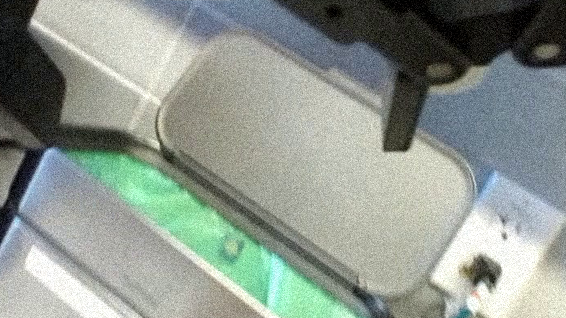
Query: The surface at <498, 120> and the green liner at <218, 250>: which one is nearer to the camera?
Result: green liner at <218, 250>
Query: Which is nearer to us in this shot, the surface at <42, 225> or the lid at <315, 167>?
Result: surface at <42, 225>
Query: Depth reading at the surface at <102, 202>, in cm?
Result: 33.9
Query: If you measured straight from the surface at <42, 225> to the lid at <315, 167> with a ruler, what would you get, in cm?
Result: 27.5
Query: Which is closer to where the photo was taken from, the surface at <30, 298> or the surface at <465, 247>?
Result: surface at <30, 298>
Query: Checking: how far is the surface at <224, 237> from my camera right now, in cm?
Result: 34.6
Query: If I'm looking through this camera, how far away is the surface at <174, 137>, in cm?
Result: 62.4
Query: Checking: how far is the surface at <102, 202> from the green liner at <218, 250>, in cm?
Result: 7.0
